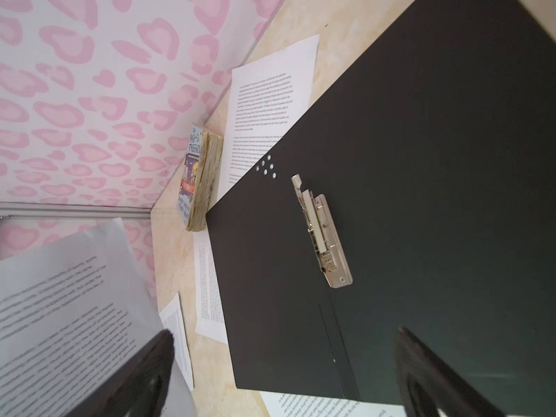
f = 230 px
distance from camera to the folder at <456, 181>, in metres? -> 0.18 metres
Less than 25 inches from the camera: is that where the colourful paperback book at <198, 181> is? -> yes
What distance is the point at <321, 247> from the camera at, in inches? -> 10 inches
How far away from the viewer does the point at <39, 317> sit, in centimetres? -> 19 centimetres
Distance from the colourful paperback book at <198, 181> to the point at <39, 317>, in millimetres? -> 314 millimetres
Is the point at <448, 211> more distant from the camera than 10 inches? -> no
